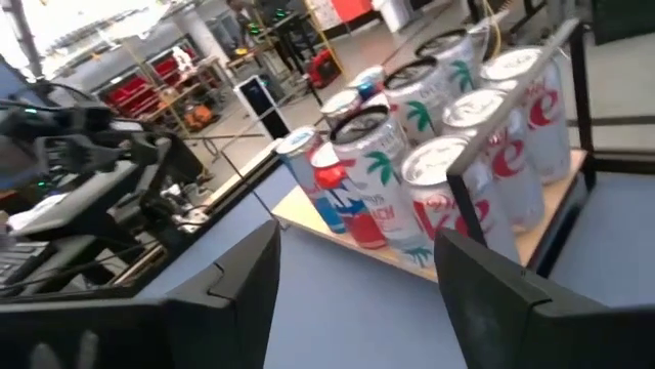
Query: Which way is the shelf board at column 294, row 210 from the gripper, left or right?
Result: left
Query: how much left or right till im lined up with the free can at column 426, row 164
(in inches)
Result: right: 2 in
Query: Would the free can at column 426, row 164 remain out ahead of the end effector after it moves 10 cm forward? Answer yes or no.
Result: yes
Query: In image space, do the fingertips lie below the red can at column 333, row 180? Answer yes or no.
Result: yes
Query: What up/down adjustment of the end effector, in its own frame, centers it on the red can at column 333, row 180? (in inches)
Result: down: 2 in
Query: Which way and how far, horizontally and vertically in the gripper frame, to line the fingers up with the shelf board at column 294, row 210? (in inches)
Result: left: 3 in; down: 7 in
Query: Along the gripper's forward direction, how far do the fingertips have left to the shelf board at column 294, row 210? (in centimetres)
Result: about 40 cm
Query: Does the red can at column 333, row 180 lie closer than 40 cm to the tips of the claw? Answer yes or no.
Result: yes
